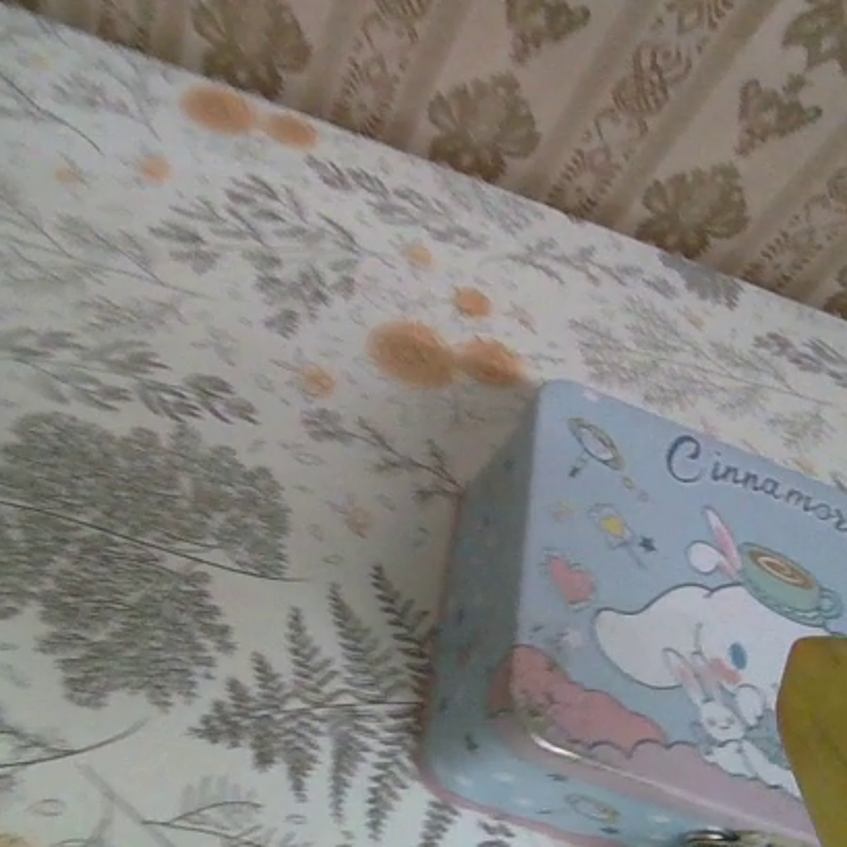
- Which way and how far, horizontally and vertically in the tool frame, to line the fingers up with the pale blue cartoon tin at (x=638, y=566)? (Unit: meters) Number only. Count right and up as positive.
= (0.083, -0.083)
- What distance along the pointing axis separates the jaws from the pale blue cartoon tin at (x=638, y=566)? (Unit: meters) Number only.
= 0.129
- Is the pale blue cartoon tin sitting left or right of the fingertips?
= right
